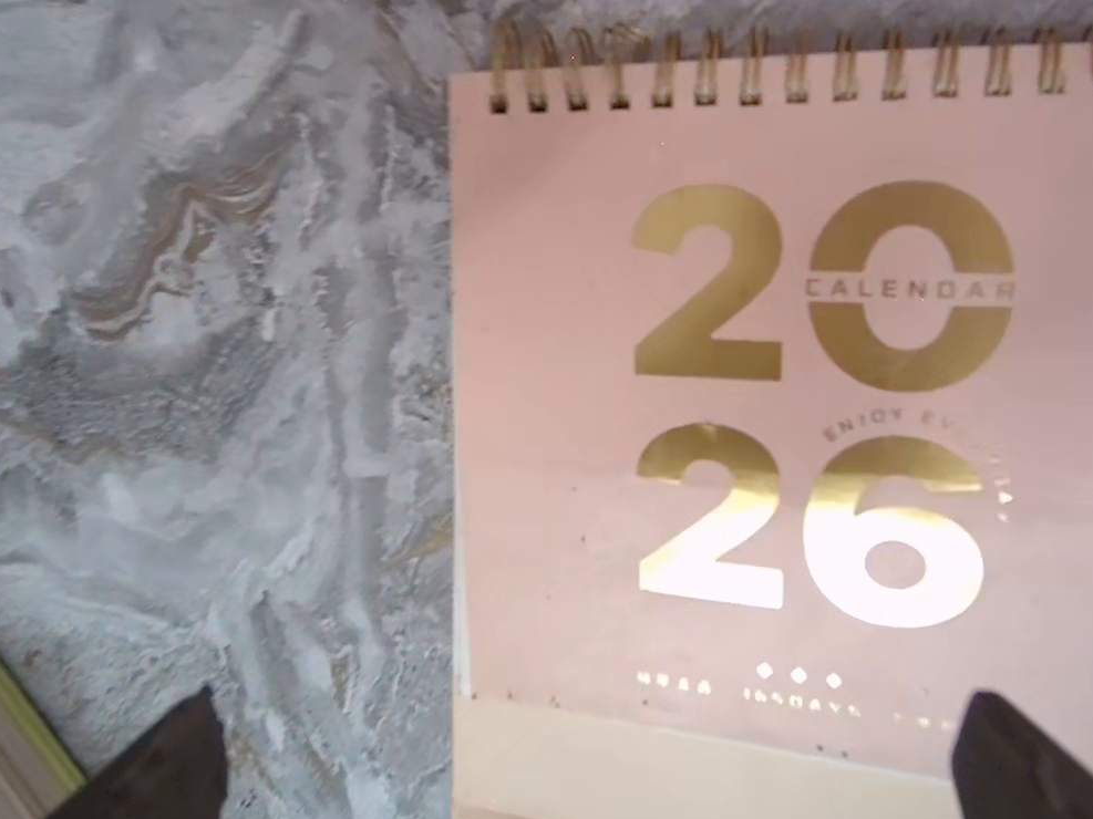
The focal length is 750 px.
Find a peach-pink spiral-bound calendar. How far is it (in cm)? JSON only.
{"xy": [869, 311], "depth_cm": 14.3}
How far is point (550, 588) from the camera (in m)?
0.168
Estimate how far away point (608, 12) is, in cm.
16.1
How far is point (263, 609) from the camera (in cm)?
20.7
